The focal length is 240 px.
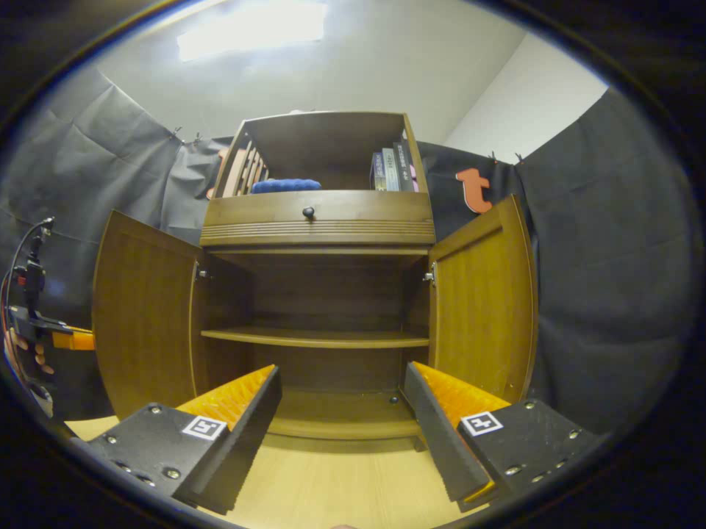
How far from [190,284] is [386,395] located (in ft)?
2.612

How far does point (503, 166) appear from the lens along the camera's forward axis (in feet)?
3.646

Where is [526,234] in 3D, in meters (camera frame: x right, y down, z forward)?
(0.206, -0.041, 0.224)

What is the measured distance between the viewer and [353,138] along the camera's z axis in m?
0.817

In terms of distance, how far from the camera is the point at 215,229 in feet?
1.654

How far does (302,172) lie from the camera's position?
1.030 meters

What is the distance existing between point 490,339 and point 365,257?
14.72 inches

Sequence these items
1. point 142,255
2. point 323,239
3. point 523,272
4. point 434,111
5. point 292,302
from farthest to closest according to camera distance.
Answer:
point 434,111 > point 292,302 > point 323,239 > point 142,255 > point 523,272

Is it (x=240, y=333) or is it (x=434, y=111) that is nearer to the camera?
(x=240, y=333)

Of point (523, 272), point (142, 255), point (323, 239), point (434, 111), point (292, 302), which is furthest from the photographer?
point (434, 111)

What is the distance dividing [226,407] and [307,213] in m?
0.479

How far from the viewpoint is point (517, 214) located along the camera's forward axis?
23.1 cm

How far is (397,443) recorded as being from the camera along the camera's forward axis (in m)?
0.483

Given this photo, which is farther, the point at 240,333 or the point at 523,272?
the point at 240,333

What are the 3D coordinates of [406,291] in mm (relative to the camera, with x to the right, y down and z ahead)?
(193, 109, 829)

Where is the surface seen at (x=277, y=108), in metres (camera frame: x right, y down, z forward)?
(-0.771, -1.902, 1.903)

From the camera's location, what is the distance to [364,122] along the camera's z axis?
72.6 cm

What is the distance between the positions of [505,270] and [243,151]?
0.950 meters

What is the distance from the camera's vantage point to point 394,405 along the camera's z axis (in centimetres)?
67.6

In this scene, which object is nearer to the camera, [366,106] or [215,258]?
[215,258]

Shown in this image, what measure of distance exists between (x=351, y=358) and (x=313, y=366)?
0.502 feet

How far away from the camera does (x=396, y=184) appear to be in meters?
0.691

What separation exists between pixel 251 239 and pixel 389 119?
684 mm
